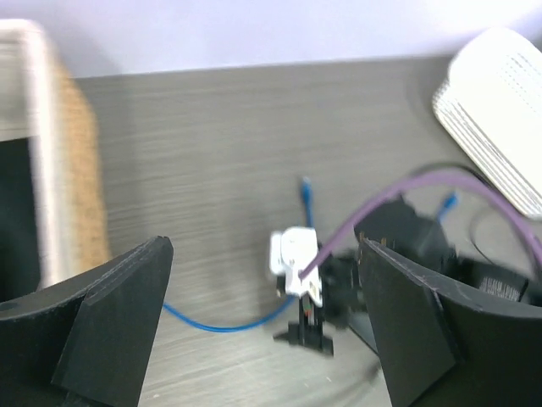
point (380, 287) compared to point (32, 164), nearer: Point (380, 287).
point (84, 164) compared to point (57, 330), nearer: Point (57, 330).
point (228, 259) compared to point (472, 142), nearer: Point (228, 259).
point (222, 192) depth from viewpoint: 524 mm.
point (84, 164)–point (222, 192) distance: 194 mm.
